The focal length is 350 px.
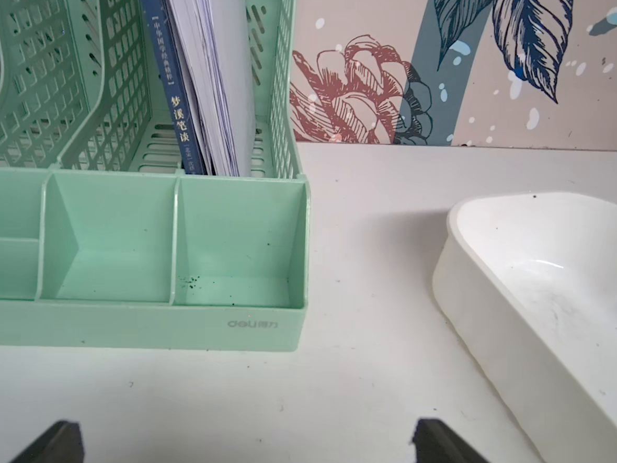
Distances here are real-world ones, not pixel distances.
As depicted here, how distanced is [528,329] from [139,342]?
23.2 cm

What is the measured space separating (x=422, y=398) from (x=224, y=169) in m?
0.199

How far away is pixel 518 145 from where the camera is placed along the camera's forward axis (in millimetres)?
598

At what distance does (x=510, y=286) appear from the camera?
328 mm

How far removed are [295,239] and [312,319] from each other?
59 mm

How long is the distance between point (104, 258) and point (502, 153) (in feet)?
1.672

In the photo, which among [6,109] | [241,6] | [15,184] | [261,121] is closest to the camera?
[15,184]

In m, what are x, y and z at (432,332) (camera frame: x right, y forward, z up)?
(0.088, 0.281, -0.070)

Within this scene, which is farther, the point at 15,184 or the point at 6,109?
the point at 6,109

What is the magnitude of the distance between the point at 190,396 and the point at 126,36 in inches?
13.23

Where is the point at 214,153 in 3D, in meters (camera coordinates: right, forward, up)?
(-0.064, 0.227, 0.049)

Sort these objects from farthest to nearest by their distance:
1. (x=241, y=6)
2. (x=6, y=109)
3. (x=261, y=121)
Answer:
(x=261, y=121), (x=241, y=6), (x=6, y=109)

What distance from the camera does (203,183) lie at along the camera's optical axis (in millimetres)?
223

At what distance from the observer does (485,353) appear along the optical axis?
0.256 metres

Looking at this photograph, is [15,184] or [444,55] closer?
[15,184]

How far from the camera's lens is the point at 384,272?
319 mm

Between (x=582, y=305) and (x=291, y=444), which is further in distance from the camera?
(x=582, y=305)

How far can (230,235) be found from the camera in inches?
10.01

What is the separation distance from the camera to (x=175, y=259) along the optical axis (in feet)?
0.684

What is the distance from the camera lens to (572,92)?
0.578 meters

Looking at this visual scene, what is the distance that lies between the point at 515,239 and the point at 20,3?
0.479m

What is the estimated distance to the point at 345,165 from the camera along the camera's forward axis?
17.49 inches

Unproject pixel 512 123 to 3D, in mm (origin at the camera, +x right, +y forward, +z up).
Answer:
(292, 580, 149)
